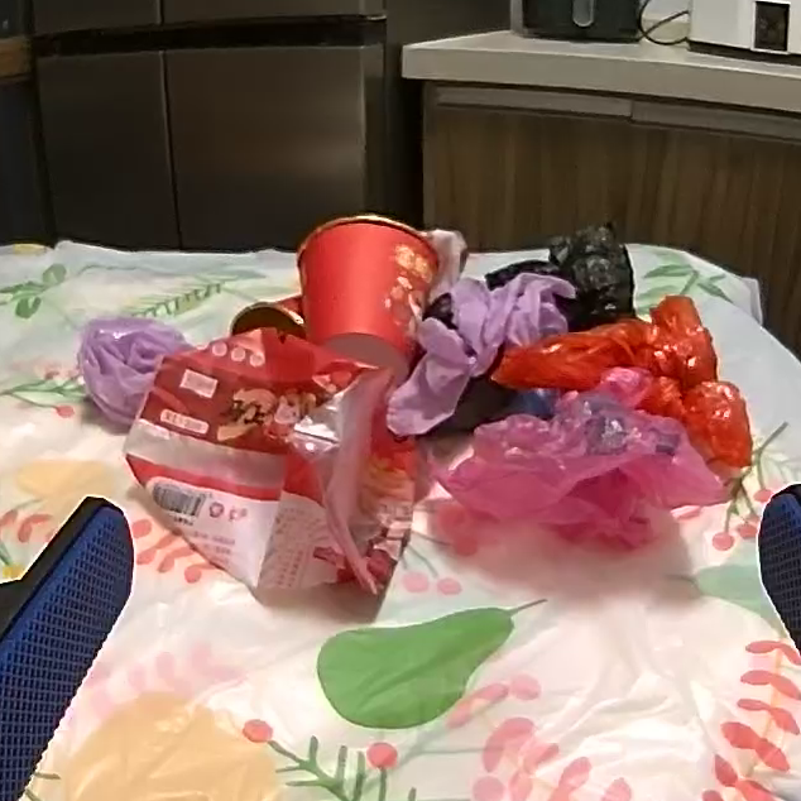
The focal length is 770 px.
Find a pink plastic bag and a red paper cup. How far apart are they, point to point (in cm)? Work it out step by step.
Pink plastic bag: pixel (600, 469), depth ≈ 29.1 cm
Red paper cup: pixel (369, 269), depth ≈ 40.2 cm
Gap in the image plane ≈ 12.9 cm
Depth gap = 40.2 - 29.1 = 11.1 cm
Straight-line distance = sqrt(gap in the image plane^2 + depth gap^2) = sqrt(12.9^2 + 11.1^2) = 17.0 cm
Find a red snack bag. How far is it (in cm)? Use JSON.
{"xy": [264, 452], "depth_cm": 33.2}
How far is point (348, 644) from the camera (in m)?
0.279
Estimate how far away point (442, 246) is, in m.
0.522
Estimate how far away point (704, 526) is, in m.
0.349
